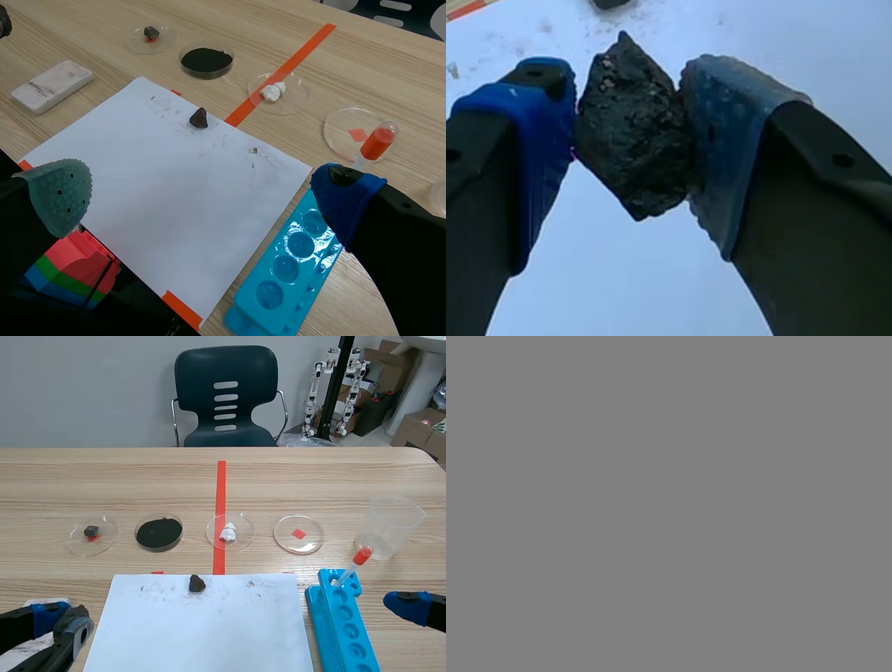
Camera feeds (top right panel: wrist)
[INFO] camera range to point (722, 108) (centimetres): 12.2
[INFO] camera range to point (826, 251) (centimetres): 10.3
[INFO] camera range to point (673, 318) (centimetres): 26.7
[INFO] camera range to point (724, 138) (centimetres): 12.4
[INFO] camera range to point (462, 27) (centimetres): 30.3
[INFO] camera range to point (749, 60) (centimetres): 31.6
